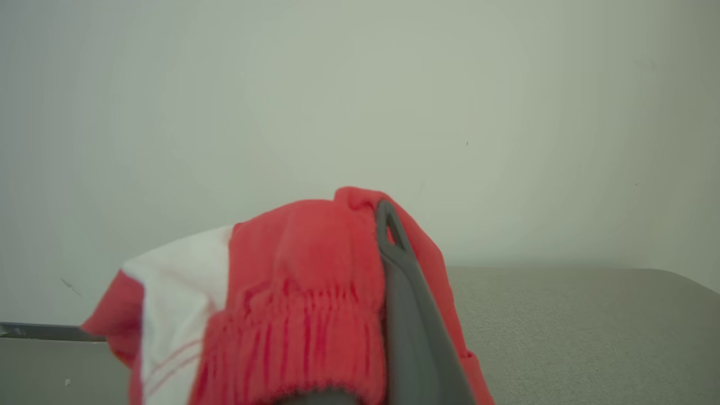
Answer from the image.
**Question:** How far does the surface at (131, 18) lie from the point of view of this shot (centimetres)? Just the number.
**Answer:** 42.7

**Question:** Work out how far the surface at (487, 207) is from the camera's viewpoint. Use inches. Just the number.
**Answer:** 23.9

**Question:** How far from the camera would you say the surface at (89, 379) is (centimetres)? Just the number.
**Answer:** 55.2

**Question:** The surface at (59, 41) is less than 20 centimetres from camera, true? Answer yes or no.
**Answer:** No

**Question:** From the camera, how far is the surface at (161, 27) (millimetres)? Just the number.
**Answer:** 436

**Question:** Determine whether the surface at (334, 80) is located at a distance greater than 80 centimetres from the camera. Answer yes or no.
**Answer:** No

